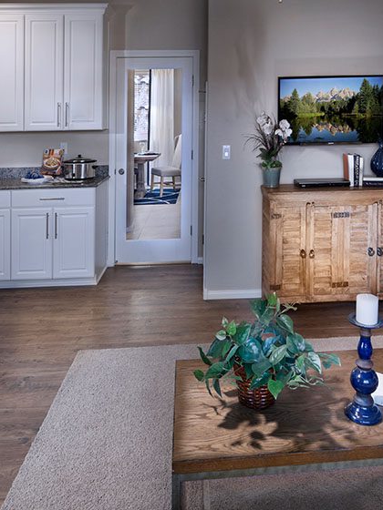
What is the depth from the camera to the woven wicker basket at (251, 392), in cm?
212.3
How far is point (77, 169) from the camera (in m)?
5.895
